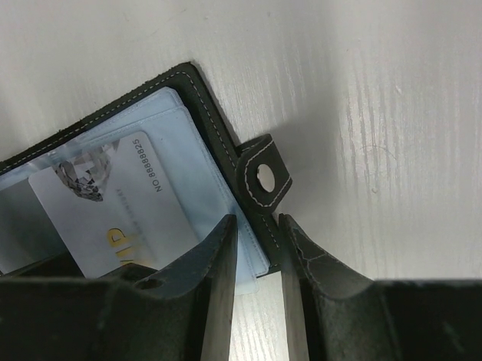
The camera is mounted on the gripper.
The span of the white card from edge to edge is 58 mm.
The white card sits 155 mm from the camera.
